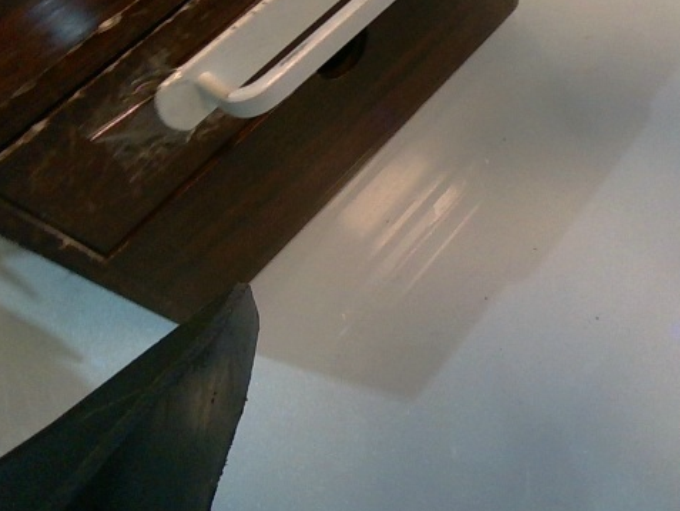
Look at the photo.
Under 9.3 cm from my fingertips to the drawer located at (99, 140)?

no

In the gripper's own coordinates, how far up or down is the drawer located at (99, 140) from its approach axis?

2.9 cm down

